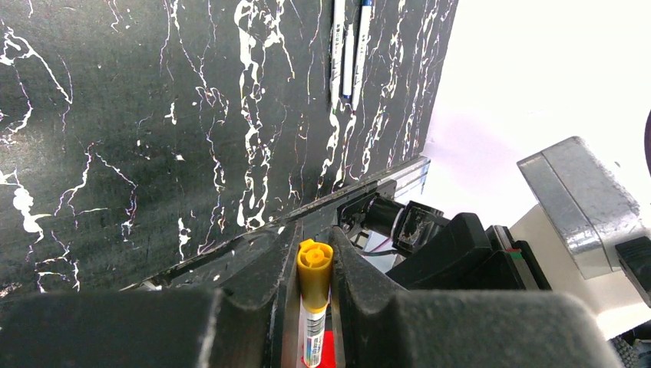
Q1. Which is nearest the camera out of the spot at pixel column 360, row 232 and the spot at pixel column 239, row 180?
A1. The spot at pixel column 239, row 180.

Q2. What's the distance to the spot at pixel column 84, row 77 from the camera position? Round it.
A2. 0.19 m.

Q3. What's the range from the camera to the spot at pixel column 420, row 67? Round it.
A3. 0.58 m.

